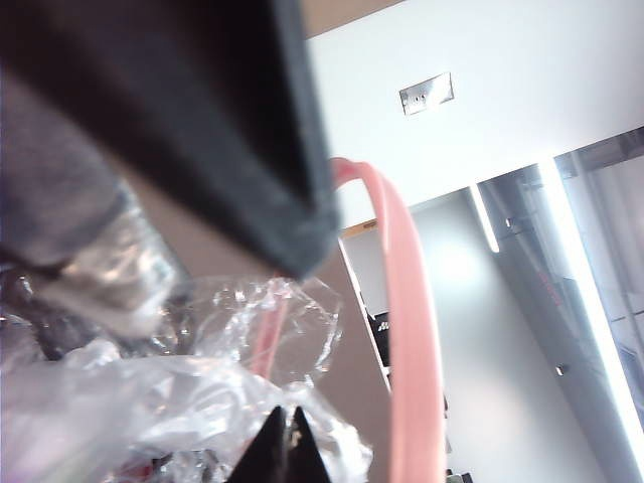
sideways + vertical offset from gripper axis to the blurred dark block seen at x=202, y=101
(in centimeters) left: 0.2 centimeters / up: 7.1 centimeters
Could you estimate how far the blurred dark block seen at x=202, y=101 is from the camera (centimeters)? 4.1 centimeters
